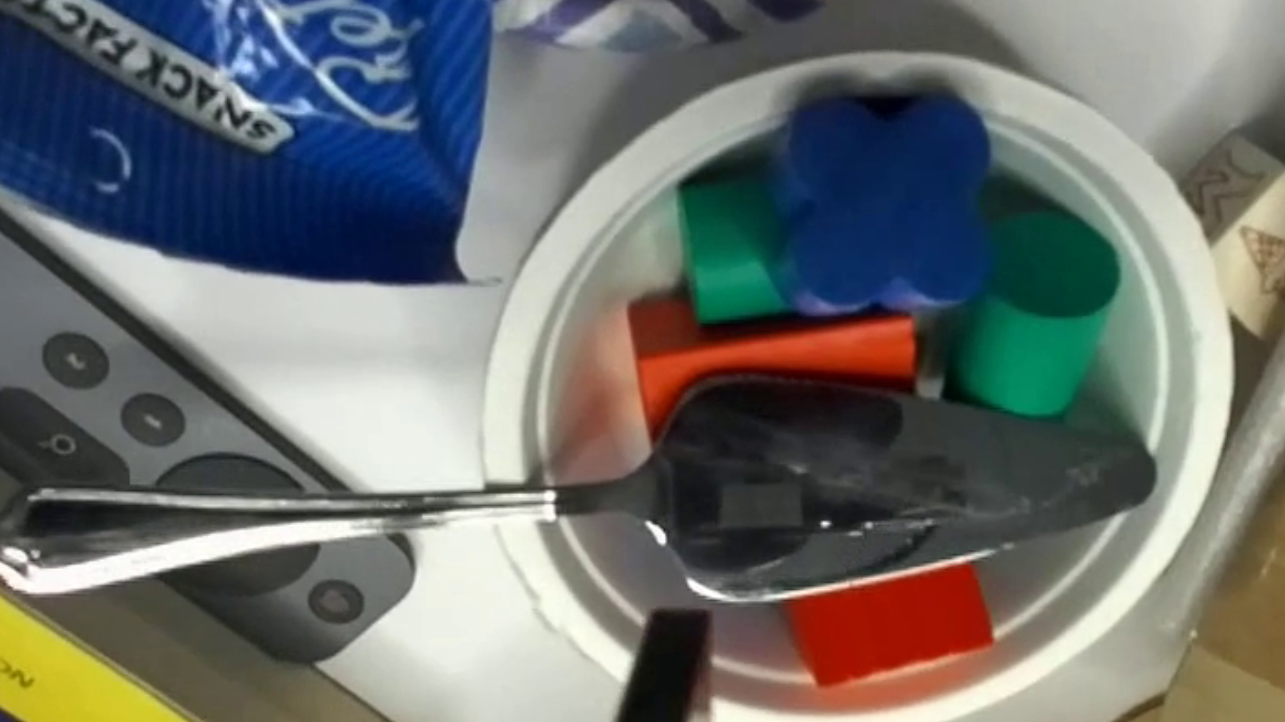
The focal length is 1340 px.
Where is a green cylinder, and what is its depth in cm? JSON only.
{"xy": [1042, 311], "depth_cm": 26.3}
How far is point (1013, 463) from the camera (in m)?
0.29
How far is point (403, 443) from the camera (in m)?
0.32
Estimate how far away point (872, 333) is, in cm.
28.3
